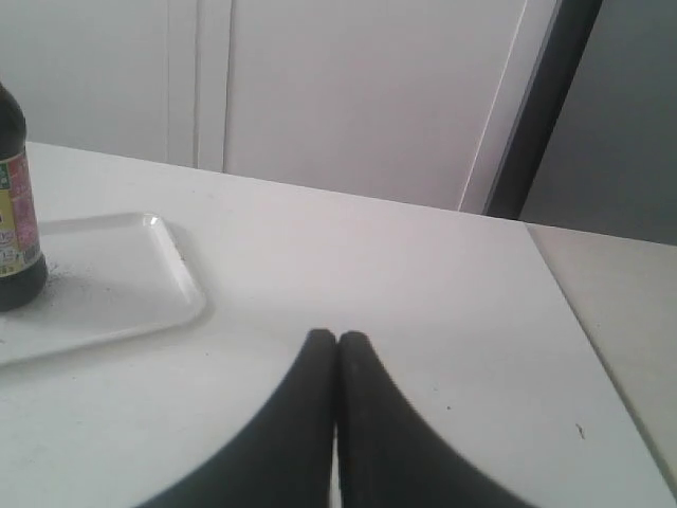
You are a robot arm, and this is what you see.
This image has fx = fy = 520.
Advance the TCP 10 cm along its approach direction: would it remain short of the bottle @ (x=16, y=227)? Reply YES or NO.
YES.
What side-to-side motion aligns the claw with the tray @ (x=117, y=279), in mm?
Left 200 mm.
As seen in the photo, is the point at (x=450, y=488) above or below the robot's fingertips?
Below.
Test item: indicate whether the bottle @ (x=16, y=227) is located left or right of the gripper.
Left.
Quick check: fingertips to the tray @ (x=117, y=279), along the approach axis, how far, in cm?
34.4 cm.
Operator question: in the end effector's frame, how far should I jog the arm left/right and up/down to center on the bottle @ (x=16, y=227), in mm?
Left 242 mm, then down 66 mm.
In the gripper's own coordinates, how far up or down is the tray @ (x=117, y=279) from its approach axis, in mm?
Down 141 mm.
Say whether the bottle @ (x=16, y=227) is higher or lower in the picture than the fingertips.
Higher.
